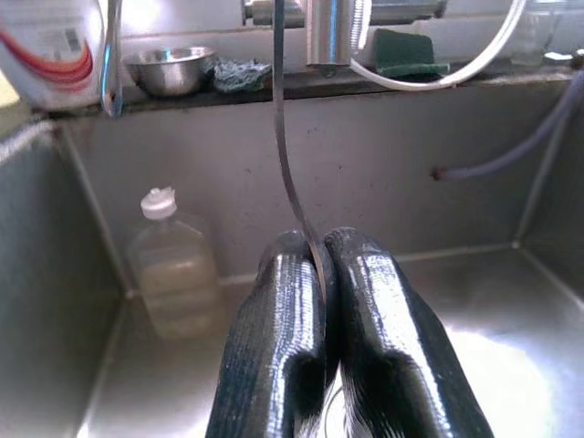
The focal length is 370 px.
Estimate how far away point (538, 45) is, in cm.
40.1
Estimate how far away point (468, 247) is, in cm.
49.6
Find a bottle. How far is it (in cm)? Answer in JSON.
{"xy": [169, 253], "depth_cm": 35.4}
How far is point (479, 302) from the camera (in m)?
0.43
